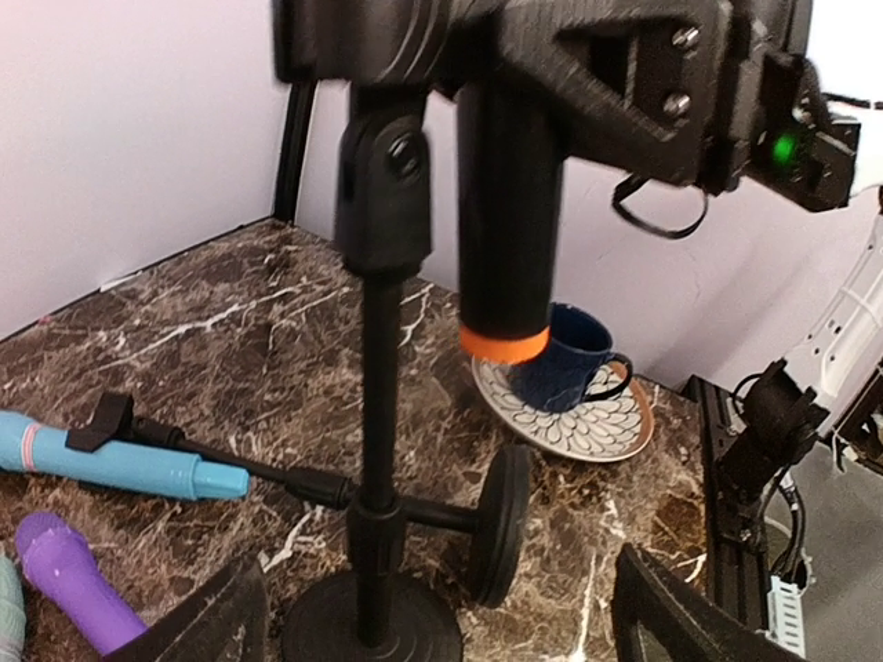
Q: Cutting away the image from the bottom up, is the microphone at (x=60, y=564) gone before the blue cup?
A: yes
Q: Suppose the microphone is to be moved into the blue cup's column of the photo. Is the needed shift toward the right?
A: yes
Q: Which side should I shove the microphone from, left or right, so it slides out of the frame across the closer side edge?
A: right
